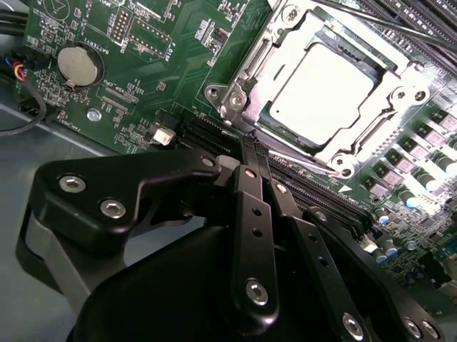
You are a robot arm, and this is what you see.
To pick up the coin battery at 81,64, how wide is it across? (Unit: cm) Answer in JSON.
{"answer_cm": 2.3}
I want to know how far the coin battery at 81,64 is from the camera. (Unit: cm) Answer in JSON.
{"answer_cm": 14.1}
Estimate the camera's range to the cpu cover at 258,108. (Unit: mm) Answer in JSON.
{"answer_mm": 148}
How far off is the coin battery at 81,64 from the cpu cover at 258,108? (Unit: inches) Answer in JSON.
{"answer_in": 3.7}
